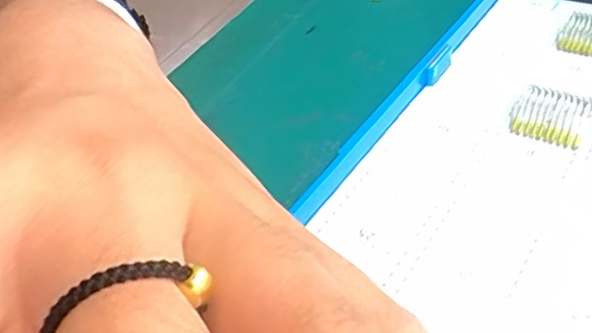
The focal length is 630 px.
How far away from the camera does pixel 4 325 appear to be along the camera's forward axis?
0.089 m

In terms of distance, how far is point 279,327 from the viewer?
0.079 meters

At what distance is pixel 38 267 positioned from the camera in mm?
87

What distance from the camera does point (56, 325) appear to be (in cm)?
7.9

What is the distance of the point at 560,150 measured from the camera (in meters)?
0.181

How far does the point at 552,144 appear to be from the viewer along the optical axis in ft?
0.595
